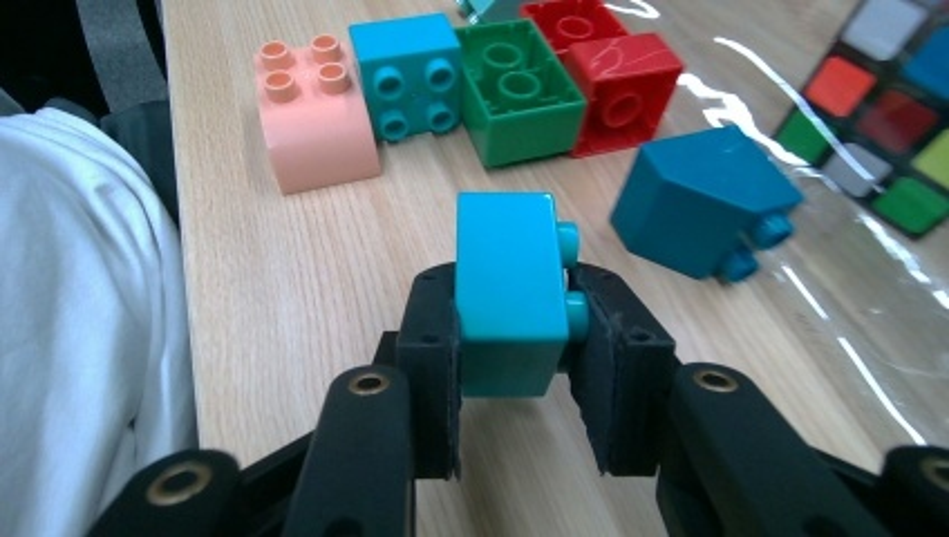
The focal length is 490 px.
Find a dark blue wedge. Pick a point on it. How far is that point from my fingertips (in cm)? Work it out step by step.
Where the fingertips would meet: at (512, 297), depth ≈ 11.2 cm
Dark blue wedge: at (703, 200), depth ≈ 12.1 cm
Forward = object depth − fingertip depth = 12.1 − 11.2 = 0.9 cm
Right of the fingertips ≈ 4.8 cm
Down from the fingertips ≈ -2.4 cm
Distance = √(forward² + right² + down²) = √(0.9² + 4.8² + (-2.4)²) = 5.4 cm
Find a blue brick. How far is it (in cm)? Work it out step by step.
Pixel: (412, 72)
Edge pixels: (364, 85), (460, 67)
Span in the image = √((460 − 364)² + (85 − 67)²) = 98 px
Physical span ≈ 3.0 cm
Distance = focal length × physical span / span in the image = 490 × 3.0 / 98 = 15.0 cm
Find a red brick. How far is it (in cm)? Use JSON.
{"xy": [609, 72], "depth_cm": 14.3}
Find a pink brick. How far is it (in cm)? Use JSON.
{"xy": [314, 112], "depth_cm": 14.8}
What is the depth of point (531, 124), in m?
0.146
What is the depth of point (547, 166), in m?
0.164
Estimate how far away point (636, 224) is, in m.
0.139
